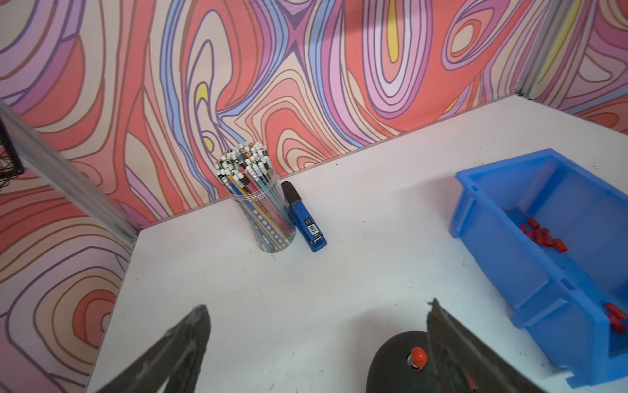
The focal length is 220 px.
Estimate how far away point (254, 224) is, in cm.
38.7
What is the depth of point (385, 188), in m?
0.503
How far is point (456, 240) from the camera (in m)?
0.388
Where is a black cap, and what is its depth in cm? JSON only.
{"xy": [291, 195], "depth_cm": 45.5}
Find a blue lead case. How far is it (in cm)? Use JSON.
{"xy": [299, 215], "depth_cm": 43.2}
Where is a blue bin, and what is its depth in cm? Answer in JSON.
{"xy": [557, 288], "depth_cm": 22.3}
